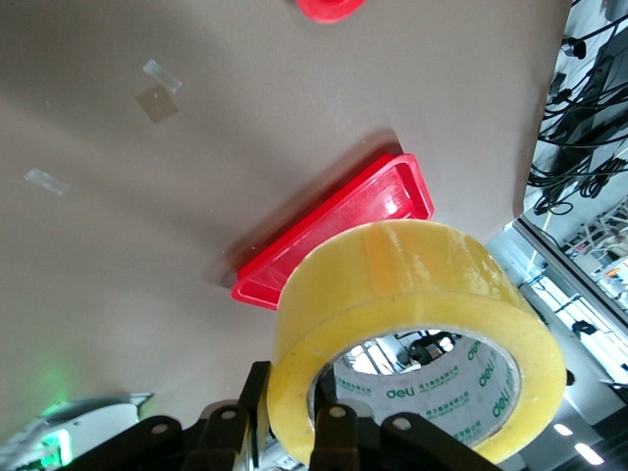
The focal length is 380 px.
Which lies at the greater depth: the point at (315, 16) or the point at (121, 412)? point at (121, 412)
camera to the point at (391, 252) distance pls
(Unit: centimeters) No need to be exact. 13
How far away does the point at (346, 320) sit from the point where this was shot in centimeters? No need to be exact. 12
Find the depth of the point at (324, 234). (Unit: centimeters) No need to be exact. 59
